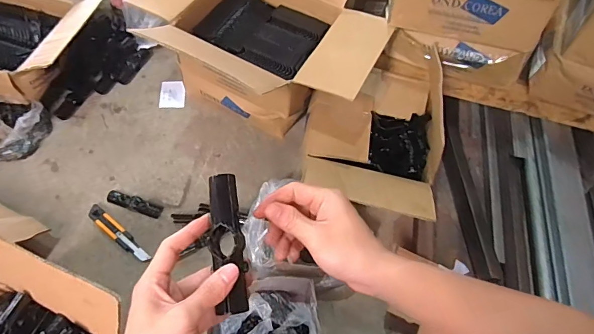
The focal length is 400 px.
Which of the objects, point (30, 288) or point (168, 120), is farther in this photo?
point (168, 120)

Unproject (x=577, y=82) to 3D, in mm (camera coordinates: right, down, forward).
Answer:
(618, -187, 892)

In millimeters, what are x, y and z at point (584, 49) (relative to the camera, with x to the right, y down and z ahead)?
(581, -238, 818)

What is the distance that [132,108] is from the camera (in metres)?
1.086

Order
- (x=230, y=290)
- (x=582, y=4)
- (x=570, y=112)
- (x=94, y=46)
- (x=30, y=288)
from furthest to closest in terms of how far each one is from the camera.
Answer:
(x=94, y=46) > (x=570, y=112) > (x=582, y=4) > (x=30, y=288) > (x=230, y=290)

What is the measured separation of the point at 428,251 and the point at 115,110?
863mm

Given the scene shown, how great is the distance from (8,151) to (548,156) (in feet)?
4.297

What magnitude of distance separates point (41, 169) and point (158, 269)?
0.782 m

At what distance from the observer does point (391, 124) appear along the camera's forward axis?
3.142 ft

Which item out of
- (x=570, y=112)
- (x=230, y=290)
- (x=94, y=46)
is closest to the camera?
(x=230, y=290)

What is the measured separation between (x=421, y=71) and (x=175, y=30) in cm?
58.4

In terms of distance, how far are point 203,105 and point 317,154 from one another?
408mm

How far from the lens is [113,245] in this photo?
88.1 centimetres

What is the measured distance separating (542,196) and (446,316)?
0.724m

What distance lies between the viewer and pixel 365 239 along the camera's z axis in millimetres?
377

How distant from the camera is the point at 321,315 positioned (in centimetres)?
84.3

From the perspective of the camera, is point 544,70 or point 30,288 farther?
point 544,70

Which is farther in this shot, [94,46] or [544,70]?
[94,46]

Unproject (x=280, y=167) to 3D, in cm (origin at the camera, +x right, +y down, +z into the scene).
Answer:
(-4.1, 0.2, 102.8)

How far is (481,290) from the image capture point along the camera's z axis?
37.0cm

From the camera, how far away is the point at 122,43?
1.140 m

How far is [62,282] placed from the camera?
0.613 metres

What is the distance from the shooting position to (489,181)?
1003 millimetres
